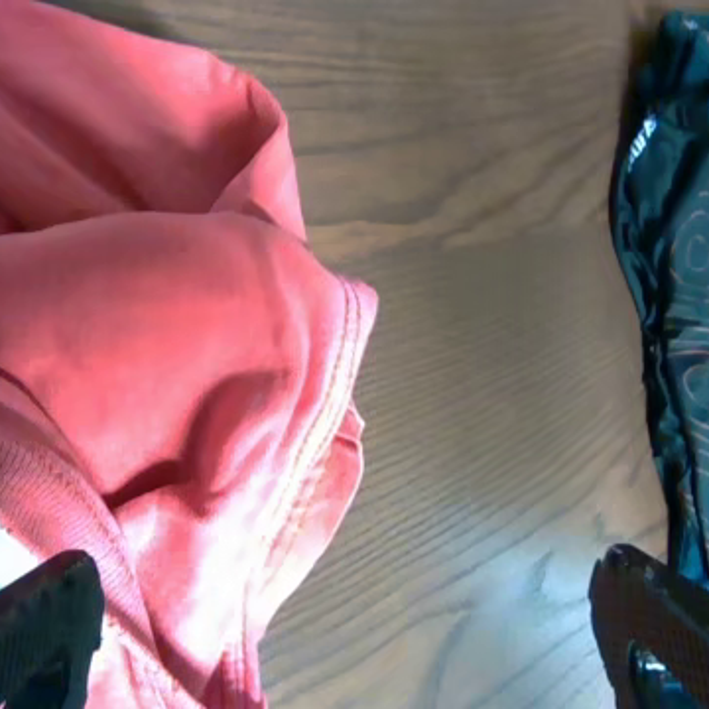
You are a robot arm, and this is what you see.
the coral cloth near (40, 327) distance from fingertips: 3.3 inches.
